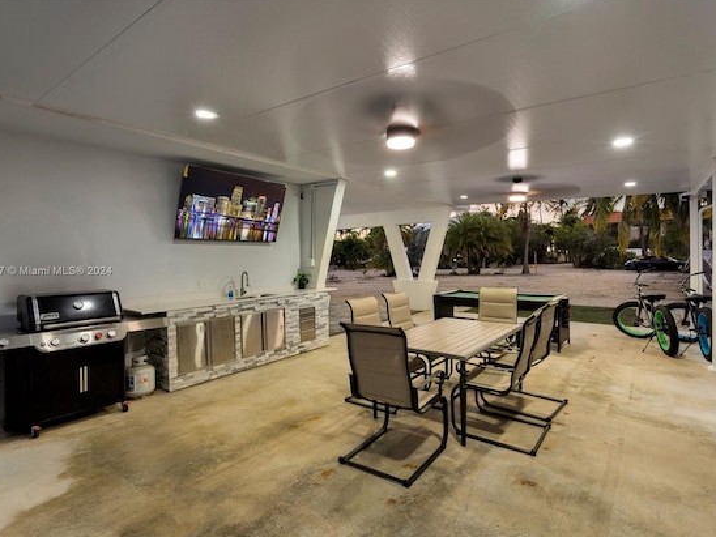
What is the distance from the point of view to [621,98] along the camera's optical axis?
2891 mm

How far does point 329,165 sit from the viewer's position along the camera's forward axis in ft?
16.8

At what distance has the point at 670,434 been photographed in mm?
3020

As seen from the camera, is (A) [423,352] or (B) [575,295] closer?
(A) [423,352]

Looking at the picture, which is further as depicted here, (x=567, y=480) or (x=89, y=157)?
(x=89, y=157)

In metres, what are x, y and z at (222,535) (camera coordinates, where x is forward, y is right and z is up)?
(2.01, -0.72, -1.42)

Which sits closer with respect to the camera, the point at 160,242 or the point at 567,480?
the point at 567,480

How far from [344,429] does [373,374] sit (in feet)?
2.98

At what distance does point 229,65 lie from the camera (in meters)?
2.40

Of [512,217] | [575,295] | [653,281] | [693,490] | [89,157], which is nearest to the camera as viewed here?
[693,490]

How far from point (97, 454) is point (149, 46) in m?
2.87

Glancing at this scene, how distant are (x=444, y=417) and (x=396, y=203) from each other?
7.15m

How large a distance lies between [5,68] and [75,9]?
107 cm

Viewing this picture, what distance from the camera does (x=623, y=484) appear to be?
7.83 ft

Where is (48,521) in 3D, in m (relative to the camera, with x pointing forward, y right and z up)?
(2.15, -1.74, -1.43)

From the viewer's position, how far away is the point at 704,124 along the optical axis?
3.44 m

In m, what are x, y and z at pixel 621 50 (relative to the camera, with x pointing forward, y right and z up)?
(2.18, 1.52, 1.26)

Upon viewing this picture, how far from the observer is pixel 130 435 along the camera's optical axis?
3172 millimetres

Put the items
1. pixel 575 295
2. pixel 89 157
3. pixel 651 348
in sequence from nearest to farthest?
pixel 89 157
pixel 651 348
pixel 575 295

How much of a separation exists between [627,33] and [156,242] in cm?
481

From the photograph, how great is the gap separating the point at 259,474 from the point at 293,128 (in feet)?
9.57

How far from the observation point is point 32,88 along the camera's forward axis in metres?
2.72

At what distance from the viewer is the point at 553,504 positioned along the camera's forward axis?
220 centimetres
